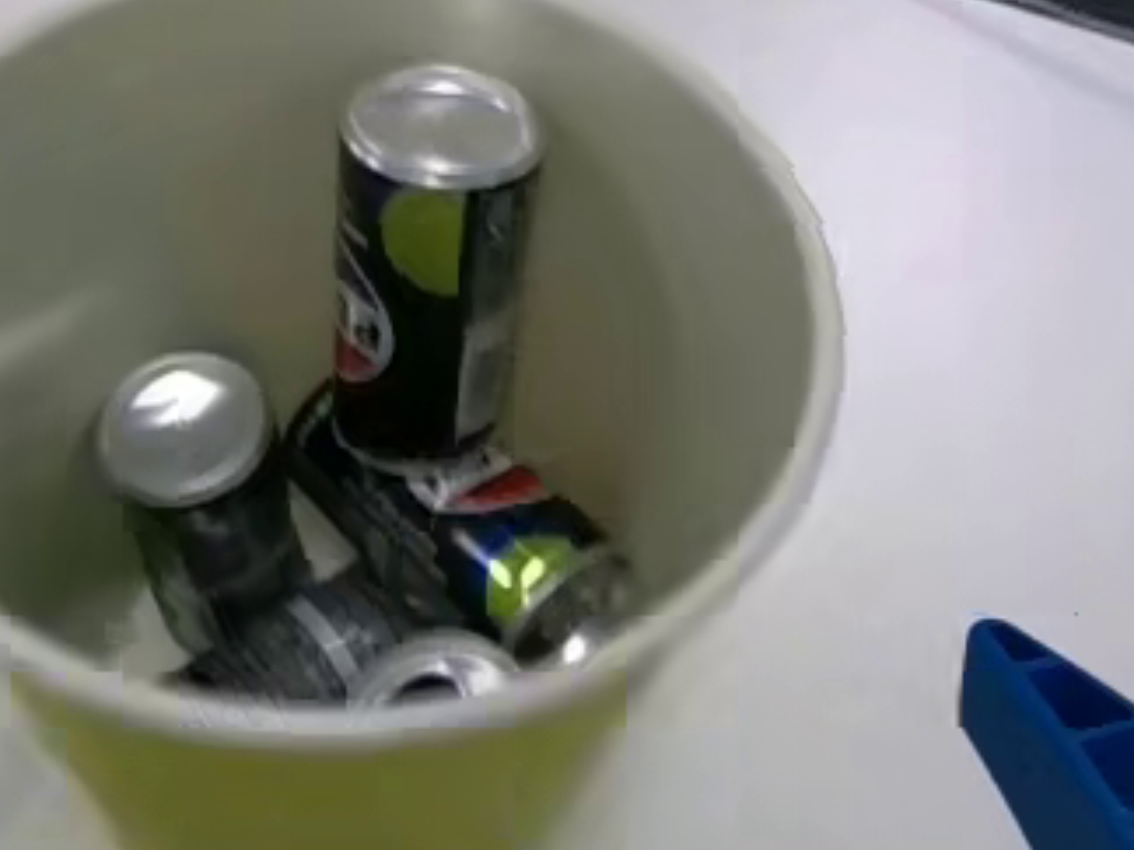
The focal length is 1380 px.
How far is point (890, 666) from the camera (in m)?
0.478
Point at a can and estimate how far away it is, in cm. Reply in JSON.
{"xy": [439, 190], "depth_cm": 32.2}
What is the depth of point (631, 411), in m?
0.381
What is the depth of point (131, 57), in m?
0.341
